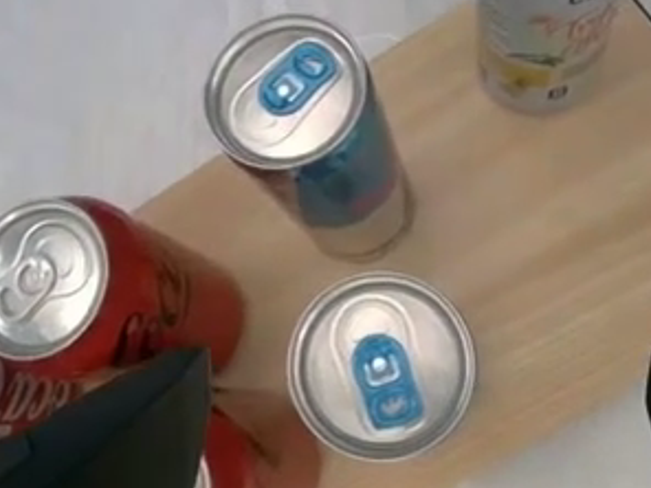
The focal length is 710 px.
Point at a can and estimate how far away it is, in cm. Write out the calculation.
Position in the image: (298, 122)
Opposite edges: (267, 188), (372, 82)
Size in pixels = √((372 - 267)² + (188 - 82)²) = 149 px
Real size ≈ 4.7 cm
Depth = focal length × real size / size in pixels = 710 × 4.7 / 149 = 22.4 cm
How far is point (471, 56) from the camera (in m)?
0.35
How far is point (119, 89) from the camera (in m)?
0.44
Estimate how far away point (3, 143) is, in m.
0.45
